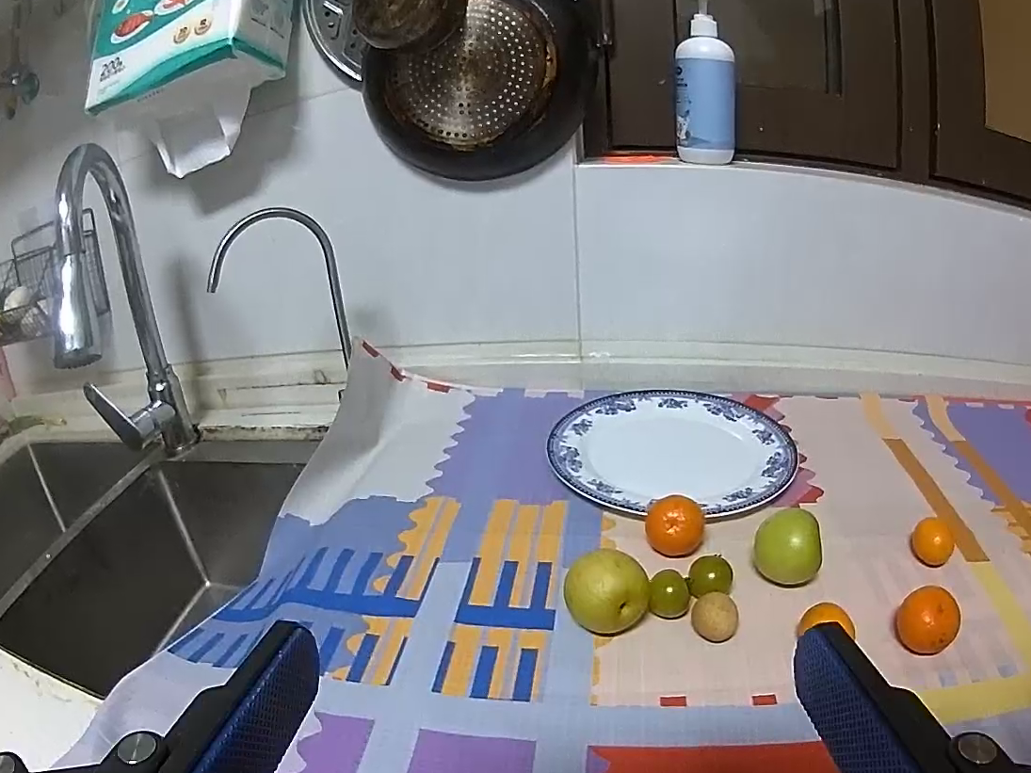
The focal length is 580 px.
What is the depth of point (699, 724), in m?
0.269
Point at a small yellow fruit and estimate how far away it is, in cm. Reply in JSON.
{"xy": [716, 614], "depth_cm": 31.1}
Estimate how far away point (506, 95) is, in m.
0.437
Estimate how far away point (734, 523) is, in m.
0.415
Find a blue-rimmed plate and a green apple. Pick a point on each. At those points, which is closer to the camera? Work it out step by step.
Blue-rimmed plate: pixel (628, 448), depth ≈ 51.5 cm
Green apple: pixel (607, 593), depth ≈ 31.0 cm
Depths: 31.0 < 51.5
Answer: green apple
